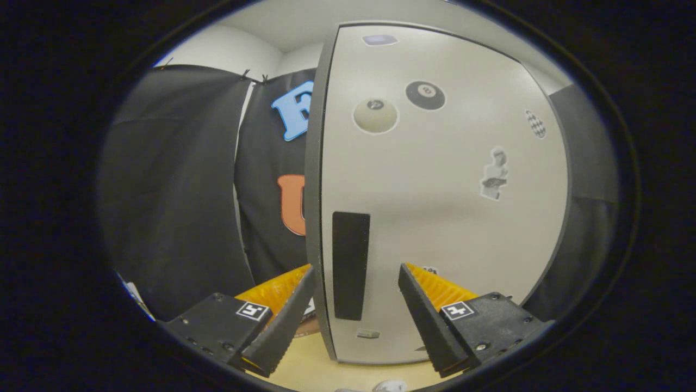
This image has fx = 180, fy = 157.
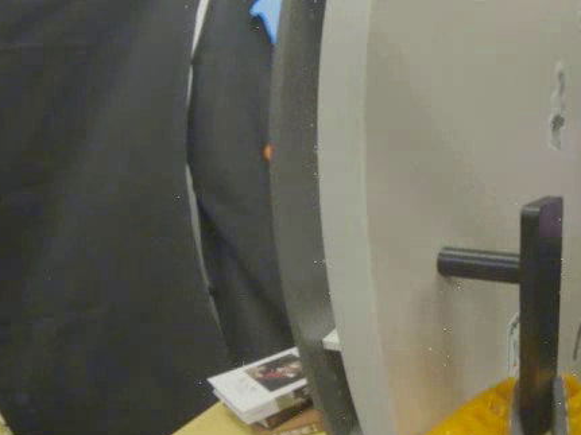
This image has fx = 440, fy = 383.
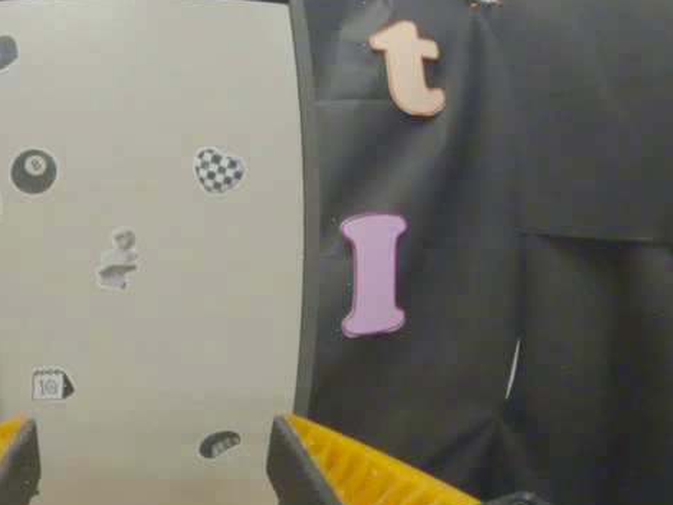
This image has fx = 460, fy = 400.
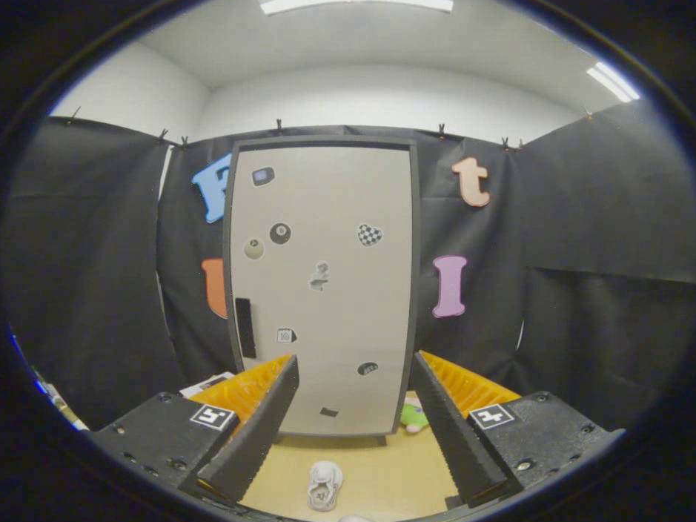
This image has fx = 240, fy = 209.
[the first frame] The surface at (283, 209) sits 72.3 cm from the camera.
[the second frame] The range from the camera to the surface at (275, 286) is 101.8 cm.
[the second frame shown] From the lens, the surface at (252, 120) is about 102.8 cm away.
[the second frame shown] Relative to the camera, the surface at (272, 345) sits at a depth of 104.9 cm.
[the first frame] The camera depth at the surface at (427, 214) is 18.1 cm.
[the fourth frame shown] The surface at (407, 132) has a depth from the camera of 104.4 cm.
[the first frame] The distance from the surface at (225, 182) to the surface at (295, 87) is 66.7 cm.
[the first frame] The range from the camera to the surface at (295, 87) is 70.8 cm.
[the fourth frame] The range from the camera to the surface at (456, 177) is 105.1 cm.
